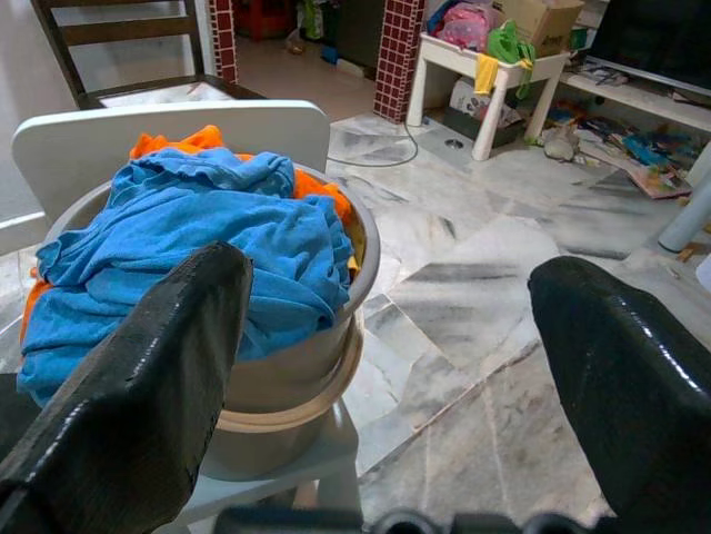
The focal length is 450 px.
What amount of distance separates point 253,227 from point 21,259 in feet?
3.905

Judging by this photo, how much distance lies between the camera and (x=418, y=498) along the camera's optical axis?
84.7 cm

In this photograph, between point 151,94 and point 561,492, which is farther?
point 151,94

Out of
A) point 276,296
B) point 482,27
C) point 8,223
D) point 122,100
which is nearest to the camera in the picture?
point 276,296

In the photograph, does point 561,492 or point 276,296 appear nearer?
point 276,296

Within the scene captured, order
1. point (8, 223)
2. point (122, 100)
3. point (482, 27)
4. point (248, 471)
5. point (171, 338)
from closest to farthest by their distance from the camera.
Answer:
point (171, 338), point (248, 471), point (122, 100), point (8, 223), point (482, 27)

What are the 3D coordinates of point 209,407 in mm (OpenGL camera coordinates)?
(-26, -25, -78)

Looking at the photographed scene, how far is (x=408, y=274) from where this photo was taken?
1311 mm

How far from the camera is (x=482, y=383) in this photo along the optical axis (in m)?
1.056

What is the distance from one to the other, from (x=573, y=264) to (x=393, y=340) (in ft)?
3.440

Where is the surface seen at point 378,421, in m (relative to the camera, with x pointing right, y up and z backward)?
(0.047, -0.332, -0.957)

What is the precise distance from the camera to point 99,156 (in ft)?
1.769

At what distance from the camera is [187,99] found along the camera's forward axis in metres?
1.098

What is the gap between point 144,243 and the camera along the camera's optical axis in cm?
33.8

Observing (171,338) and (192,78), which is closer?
(171,338)

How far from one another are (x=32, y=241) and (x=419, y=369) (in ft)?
3.679

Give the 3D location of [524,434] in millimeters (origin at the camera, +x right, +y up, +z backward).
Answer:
(366, -365, -967)

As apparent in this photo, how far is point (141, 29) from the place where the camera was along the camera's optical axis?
1109 millimetres

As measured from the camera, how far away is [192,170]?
37.3 cm

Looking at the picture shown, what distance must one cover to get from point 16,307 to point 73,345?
99.8cm

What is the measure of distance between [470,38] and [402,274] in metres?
1.041

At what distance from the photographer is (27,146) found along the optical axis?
50.4cm

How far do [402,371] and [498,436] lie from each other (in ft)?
0.818
